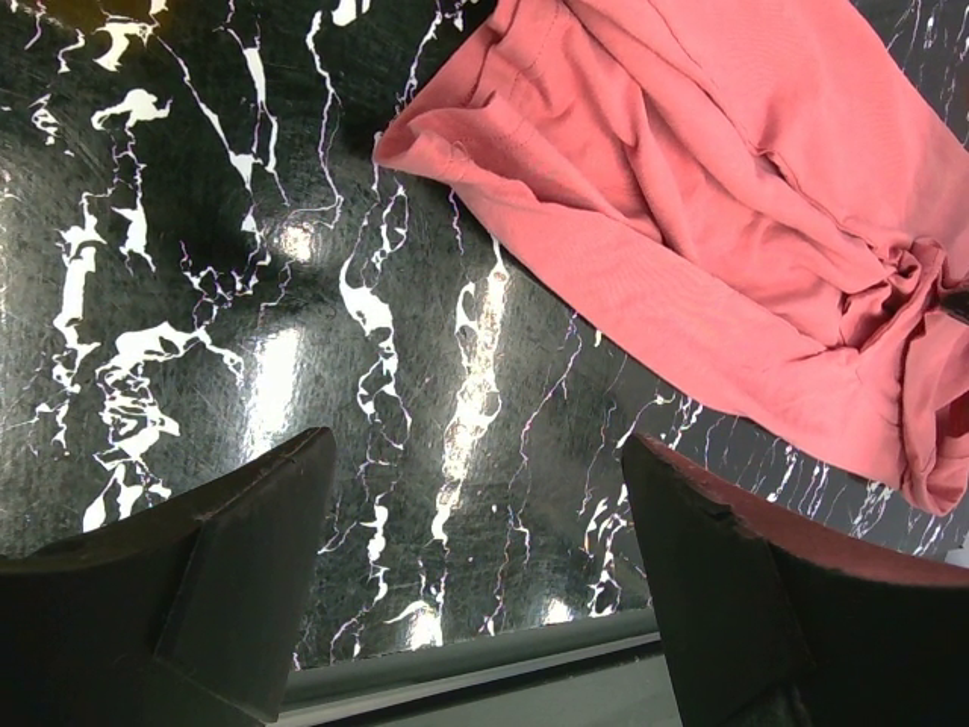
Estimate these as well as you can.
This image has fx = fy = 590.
The fingertips would draw even with the pink cloth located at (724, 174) after a forward move of 191 millimeters.
